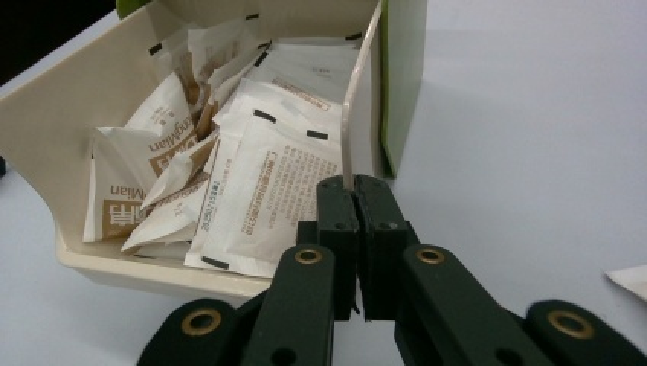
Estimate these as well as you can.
Could you check if the spot at pixel <29, 310> is closer to the camera than 0.3 m? Reply YES or NO.
YES
Could you check if the box at <46, 130> is closer to the camera than 0.07 m? Reply YES or NO.
NO
Could you check if the spot at pixel <478, 115> is closer to the camera than 0.1 m? Reply YES or NO.
NO
Could you check if the spot at pixel <547, 63> is closer to the camera than 0.2 m? Reply YES or NO.
NO
